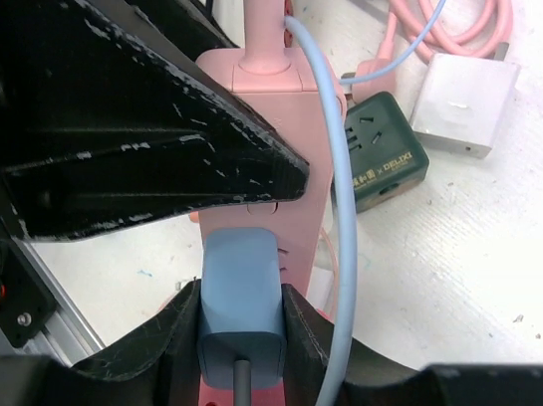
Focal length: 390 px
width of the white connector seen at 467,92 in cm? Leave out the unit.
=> 5.2
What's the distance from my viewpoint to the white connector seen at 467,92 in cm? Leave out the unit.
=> 25.2
